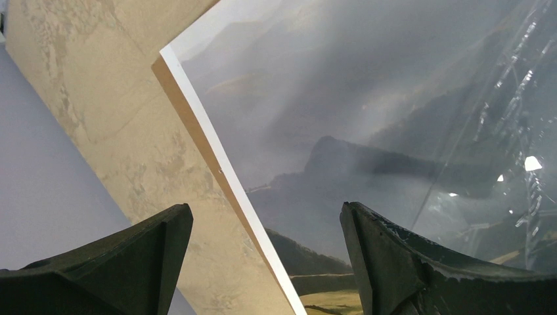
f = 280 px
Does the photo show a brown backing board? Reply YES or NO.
YES
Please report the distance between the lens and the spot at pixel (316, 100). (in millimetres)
Approximately 160 mm.
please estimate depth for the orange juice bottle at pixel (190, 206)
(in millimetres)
I don't see any orange juice bottle in this image.
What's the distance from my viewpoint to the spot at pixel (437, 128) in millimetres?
Roughly 134 mm from the viewpoint.
